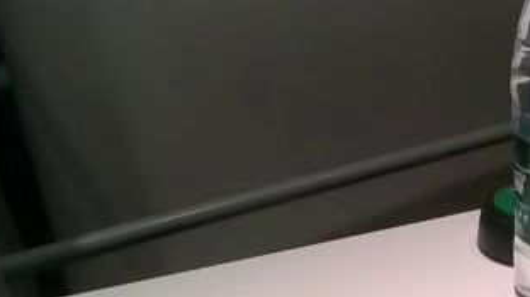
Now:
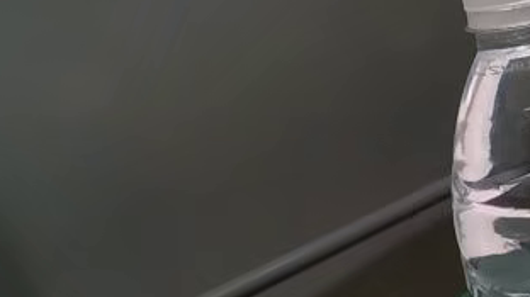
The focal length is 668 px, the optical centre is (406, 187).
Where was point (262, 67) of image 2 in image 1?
[357, 0]
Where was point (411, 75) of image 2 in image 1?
[490, 31]
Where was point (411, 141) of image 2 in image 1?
[480, 92]
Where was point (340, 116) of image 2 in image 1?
[419, 57]
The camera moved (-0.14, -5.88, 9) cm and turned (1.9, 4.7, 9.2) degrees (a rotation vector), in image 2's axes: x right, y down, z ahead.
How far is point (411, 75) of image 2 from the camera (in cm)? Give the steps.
In image 1: (490, 31)
Lens distortion: small
Without the rotation = (490, 31) rotated by (-1.9, -4.7, -9.2) degrees = (411, 48)
Shift in y = 48 − 75 = -27 px
Pixels from centre = 48 − 187 = -139 px
Depth = (focal length × move down − pixels from centre × move ahead) / shift = (668 × (-5.88) − (-139) × 9) / (-27) = (-3927.84 − (-1251)) / (-27) = -2676.84 / (-27) = 99.1 cm
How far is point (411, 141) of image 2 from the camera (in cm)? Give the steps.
In image 1: (480, 92)
Lens distortion: small
Without the rotation = (480, 92) rotated by (-1.9, -4.7, -9.2) degrees = (411, 109)
Shift in y = 109 − 141 = -32 px
Pixels from centre = 109 − 187 = -78 px
Depth = (focal length × move down − pixels from centre × move ahead) / shift = (668 × (-5.88) − (-78) × 9) / (-32) = (-3927.84 − (-702)) / (-32) = -3225.84 / (-32) = 100.8 cm
